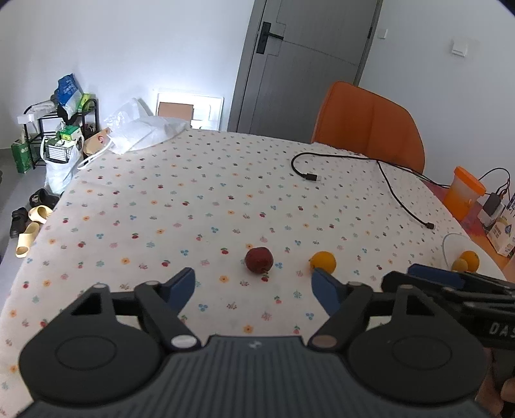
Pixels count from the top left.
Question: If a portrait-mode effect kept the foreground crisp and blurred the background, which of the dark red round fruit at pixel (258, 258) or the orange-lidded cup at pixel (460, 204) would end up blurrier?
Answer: The orange-lidded cup

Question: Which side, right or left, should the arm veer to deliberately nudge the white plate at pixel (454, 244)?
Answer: Right

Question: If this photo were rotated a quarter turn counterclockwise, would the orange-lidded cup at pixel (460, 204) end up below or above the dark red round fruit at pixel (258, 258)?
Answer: Above

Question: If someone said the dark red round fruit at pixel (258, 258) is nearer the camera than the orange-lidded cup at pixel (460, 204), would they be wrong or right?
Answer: Right

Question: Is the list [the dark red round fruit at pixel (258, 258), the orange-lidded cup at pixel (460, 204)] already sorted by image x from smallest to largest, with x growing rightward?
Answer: Yes

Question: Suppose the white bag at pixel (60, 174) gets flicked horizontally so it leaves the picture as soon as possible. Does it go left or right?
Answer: Left

